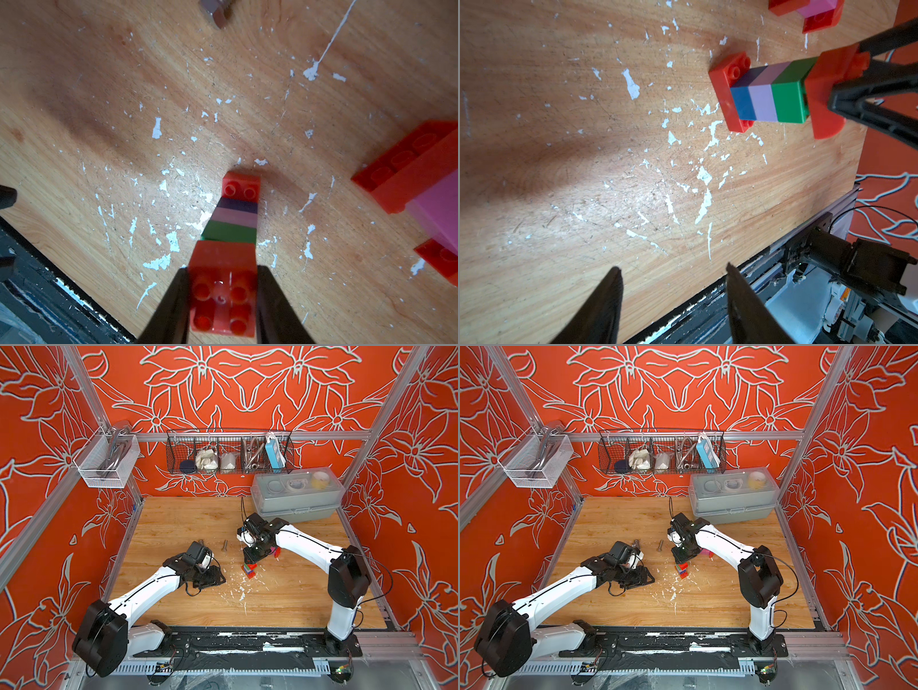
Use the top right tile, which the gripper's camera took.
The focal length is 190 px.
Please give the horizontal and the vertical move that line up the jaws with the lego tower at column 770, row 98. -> Right: 3.1 inches; up: 2.6 inches.
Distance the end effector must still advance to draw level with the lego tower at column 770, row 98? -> 3.6 inches.
